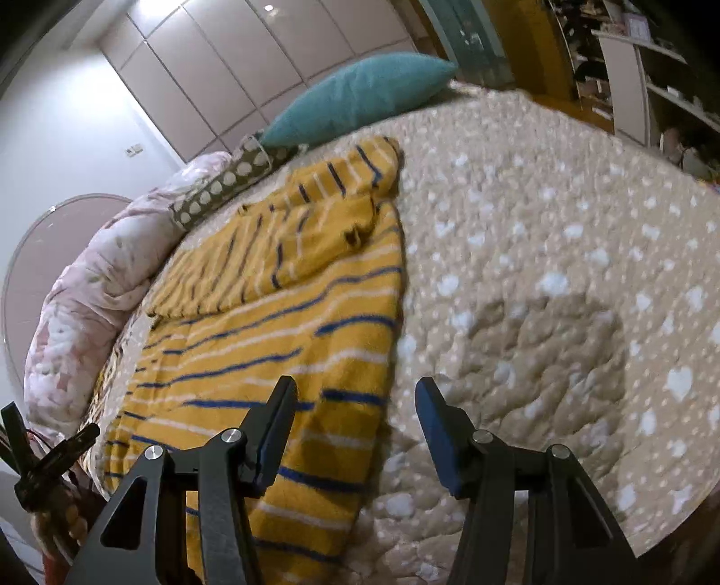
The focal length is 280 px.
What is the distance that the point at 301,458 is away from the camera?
113mm

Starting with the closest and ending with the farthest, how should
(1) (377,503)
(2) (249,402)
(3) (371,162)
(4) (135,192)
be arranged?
1. (1) (377,503)
2. (2) (249,402)
3. (3) (371,162)
4. (4) (135,192)

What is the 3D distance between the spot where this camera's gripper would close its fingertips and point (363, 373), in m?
0.007

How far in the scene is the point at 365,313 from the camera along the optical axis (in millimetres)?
154

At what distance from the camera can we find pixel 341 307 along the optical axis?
0.165 meters

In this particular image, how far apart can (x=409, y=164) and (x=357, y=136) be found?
0.208 metres

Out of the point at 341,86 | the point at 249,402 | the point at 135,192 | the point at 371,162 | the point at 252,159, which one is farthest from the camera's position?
the point at 135,192

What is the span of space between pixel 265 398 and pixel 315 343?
0.146ft

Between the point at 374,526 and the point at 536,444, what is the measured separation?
0.267ft

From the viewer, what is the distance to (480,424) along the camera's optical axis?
10.6 centimetres

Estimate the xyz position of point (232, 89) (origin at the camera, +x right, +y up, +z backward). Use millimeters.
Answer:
(-965, 1727, -1482)

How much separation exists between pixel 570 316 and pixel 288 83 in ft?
7.544

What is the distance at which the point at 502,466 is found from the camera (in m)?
0.055

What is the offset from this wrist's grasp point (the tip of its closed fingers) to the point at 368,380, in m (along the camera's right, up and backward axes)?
(0.005, 0.002, -0.003)

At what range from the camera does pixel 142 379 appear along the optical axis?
26.5 centimetres

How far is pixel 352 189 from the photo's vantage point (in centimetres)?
25.7

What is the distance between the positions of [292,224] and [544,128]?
0.314 meters

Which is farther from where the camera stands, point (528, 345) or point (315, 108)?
point (315, 108)

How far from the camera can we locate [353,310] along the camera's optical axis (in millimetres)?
159

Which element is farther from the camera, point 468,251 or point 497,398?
point 468,251

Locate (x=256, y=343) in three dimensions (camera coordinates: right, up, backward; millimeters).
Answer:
(-74, -26, -198)

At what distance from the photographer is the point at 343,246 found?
0.656 feet

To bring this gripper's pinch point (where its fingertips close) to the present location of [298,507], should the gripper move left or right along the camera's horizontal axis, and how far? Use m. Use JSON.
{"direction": "left", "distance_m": 0.027}

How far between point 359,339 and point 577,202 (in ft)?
0.616

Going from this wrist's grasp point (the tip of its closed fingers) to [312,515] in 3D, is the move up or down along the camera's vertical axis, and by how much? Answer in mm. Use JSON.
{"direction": "down", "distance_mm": 57}

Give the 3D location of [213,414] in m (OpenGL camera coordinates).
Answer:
(-0.093, -0.068, -0.153)

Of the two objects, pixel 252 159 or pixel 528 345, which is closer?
pixel 528 345
